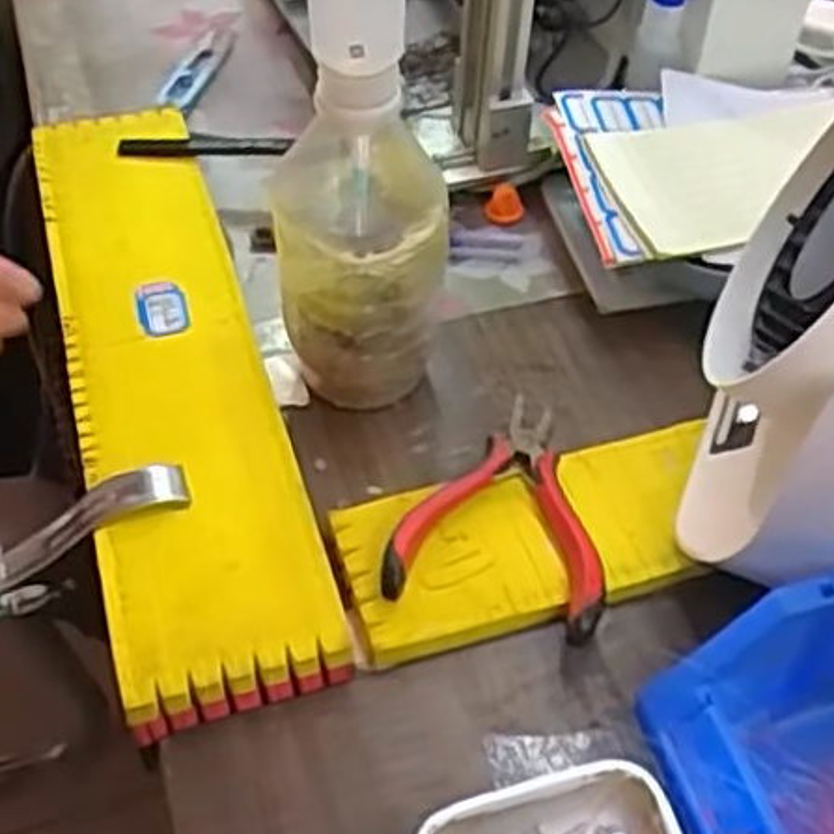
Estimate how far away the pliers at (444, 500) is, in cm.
45.8
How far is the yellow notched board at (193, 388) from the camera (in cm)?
52.1
